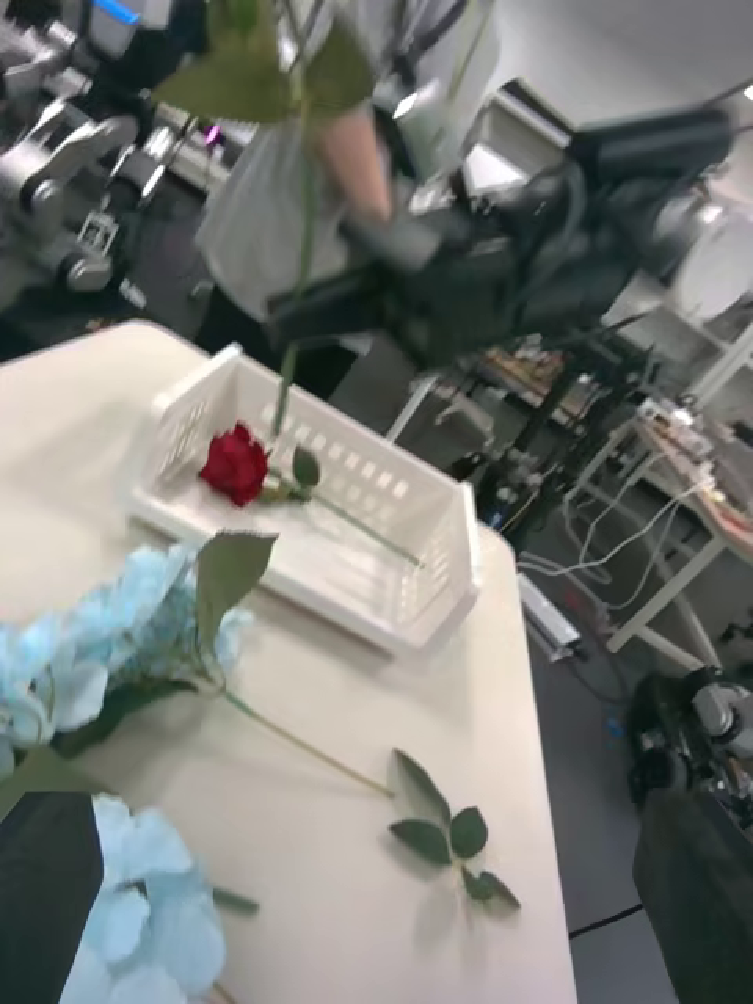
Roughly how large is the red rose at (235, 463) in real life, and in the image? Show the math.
Actual size ≈ 7.2 cm
Endpoints: (212, 442), (261, 486)
Size in the image = √((261 - 212)² + (486 - 442)²) = 66 px
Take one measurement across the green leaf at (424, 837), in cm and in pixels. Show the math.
Actual size ≈ 2.4 cm
Endpoints: (416, 850), (434, 825)
Size in the image = √((434 - 416)² + (850 - 825)²) = 31 px
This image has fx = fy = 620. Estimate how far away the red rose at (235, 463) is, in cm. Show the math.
Distance = focal length · actual size / size in the image = 620 · 7.2 / 66 = 67.6 cm
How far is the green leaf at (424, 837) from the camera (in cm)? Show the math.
Distance = focal length · actual size / size in the image = 620 · 2.4 / 31 = 48.0 cm
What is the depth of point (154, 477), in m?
0.633
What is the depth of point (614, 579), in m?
3.238
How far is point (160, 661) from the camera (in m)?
0.438
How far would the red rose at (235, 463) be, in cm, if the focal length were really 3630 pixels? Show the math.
Distance = focal length · actual size / size in the image = 3630 · 7.2 / 66 = 396.0 cm
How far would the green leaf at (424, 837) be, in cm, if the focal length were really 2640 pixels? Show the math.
Distance = focal length · actual size / size in the image = 2640 · 2.4 / 31 = 204.4 cm
